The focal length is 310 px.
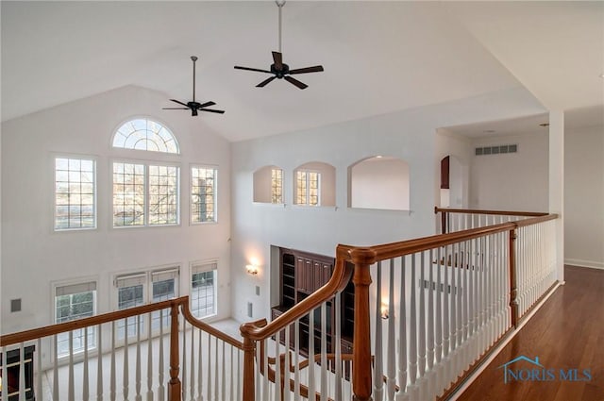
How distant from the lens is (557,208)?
441cm

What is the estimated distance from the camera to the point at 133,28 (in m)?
3.65

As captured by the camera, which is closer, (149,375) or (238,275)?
(149,375)

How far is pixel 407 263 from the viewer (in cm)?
481

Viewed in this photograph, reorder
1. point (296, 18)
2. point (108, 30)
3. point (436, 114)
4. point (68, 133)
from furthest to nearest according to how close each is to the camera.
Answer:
point (68, 133) > point (436, 114) > point (296, 18) > point (108, 30)

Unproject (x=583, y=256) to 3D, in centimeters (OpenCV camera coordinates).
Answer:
(557, 110, 612)

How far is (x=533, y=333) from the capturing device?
2.73m

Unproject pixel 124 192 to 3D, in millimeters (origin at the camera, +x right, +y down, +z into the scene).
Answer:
(-4581, -219, 7961)

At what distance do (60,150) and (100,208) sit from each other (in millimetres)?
1542

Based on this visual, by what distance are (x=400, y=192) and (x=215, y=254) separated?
6181mm

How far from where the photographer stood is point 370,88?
5652 mm

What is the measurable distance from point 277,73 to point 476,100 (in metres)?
3.46

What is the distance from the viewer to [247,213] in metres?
9.43

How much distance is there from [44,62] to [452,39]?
201 inches

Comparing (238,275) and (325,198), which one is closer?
(238,275)

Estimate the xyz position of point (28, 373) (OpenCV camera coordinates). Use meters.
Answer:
(-4.75, 3.00, 5.38)

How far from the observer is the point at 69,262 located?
710 cm

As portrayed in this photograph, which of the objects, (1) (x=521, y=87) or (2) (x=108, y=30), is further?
(1) (x=521, y=87)

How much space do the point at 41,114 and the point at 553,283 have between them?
9856 mm

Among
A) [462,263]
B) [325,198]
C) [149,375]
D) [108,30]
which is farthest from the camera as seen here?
[325,198]

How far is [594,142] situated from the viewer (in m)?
5.92

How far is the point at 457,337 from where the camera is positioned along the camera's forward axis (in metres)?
1.88

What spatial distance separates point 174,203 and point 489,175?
8109mm
